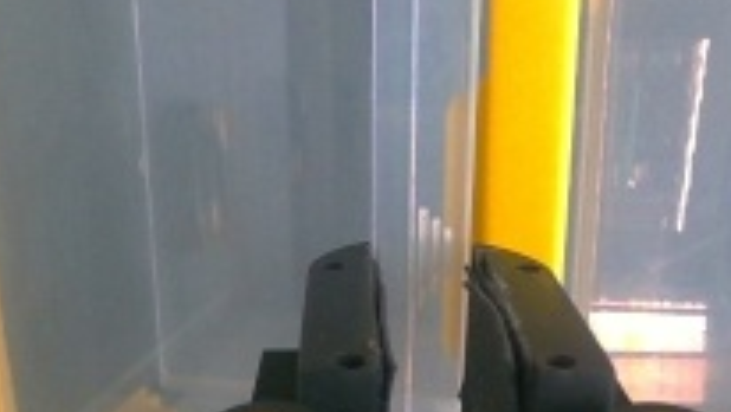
Is it the spot at pixel x=675, y=37 or the spot at pixel x=267, y=44 that's farther from the camera?

The farther one is the spot at pixel x=675, y=37.

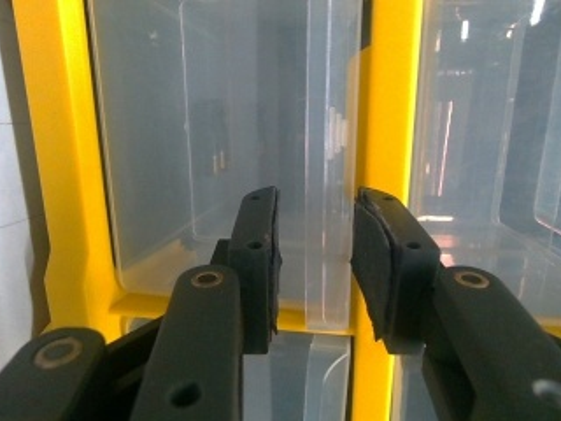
Is it the spot at pixel x=312, y=130 or the spot at pixel x=90, y=200 that's farther from the camera?

The farther one is the spot at pixel x=90, y=200.

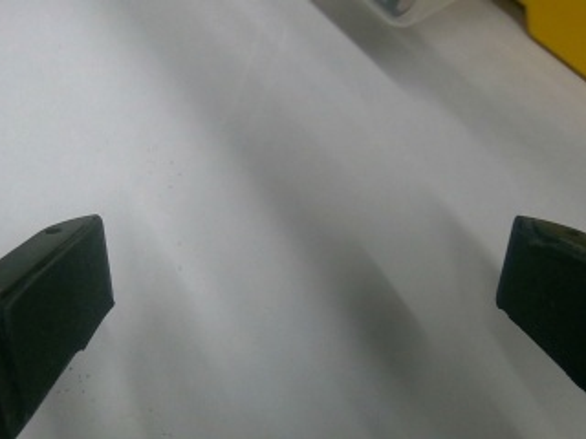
Is it the spot at pixel x=88, y=310 or the spot at pixel x=427, y=370 that's farther from the camera?

The farther one is the spot at pixel x=427, y=370.

